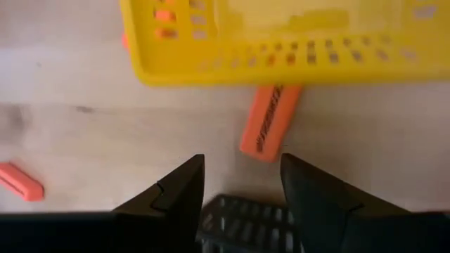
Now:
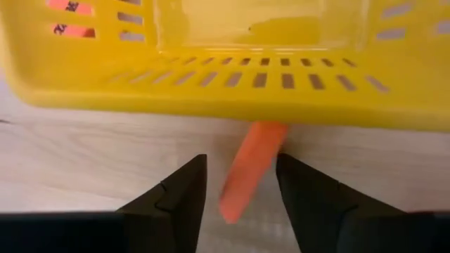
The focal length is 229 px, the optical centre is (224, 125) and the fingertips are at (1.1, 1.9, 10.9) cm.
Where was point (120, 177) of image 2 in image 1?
[186, 149]
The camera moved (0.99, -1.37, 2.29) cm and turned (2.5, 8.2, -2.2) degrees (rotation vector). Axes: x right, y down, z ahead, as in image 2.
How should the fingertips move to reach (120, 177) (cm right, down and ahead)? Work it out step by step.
Same point in image 1: (186, 149)
Lens distortion: small
With the camera's turn undone = (186, 149) rotated by (-2.5, -8.2, 2.2) degrees = (150, 158)
Parallax in x = 150 - 120 = 30 px
Pixels from centre = 150 - 224 = -74 px
Depth = (focal length * move right - pixels from centre * move ahead) / parallax = (229 * 0.99 - (-74) * 2.29) / 30 = (226.71 - (-169.46)) / 30 = 396.17 / 30 = 13.2 cm
Right of the camera = (x - centre x) * depth / focal length = (120 - 224) * 13.2 / 229 = -6.0 cm
Down from the camera = (y - centre y) * depth / focal length = (177 - 125) * 13.2 / 229 = 3.0 cm
From the fingertips = (right, down, depth) - fingertips = (-6.0, 3.0, 13.2) - (1.1, 1.9, 10.9) = (-7.1, 1.1, 2.3) cm
Is that point where the fingertips would close? no
